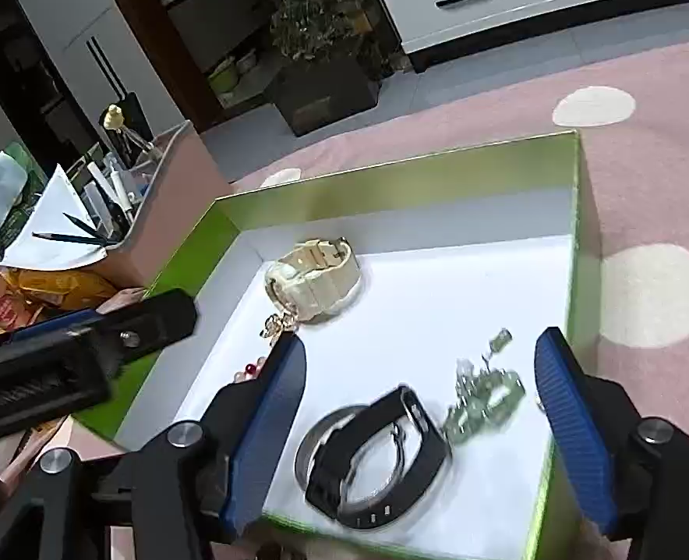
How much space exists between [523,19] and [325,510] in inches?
69.42

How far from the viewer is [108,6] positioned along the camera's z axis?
6.997 ft

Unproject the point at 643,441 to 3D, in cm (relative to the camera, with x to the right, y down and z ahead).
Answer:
(5.0, 3.0, 6.9)

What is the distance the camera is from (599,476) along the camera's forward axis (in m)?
0.070

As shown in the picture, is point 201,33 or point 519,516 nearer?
point 519,516

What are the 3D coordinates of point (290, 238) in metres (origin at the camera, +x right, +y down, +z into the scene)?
(-0.042, -0.031, 0.369)

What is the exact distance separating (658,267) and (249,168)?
179.1 cm

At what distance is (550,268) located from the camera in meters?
0.257

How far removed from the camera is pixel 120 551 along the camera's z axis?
26.5cm

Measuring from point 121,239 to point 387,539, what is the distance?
412 millimetres

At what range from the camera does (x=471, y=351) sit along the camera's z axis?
0.820 ft

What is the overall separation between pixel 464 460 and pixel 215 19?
3523 millimetres

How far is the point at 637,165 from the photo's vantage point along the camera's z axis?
0.895 feet

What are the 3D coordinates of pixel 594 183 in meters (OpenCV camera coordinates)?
(0.166, -0.062, 0.284)

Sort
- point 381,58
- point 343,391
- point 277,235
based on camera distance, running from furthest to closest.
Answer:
point 381,58, point 277,235, point 343,391

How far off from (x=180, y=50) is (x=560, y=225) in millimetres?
2826

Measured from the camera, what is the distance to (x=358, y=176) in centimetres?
29.5

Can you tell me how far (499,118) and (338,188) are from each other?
0.606ft

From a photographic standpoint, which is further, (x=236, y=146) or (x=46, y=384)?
(x=236, y=146)

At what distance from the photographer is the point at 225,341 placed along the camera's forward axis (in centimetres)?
36.2

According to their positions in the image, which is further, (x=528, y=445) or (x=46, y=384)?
(x=528, y=445)

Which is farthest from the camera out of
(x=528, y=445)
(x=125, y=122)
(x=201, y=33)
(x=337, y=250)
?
(x=201, y=33)

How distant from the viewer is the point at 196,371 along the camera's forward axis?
0.348m
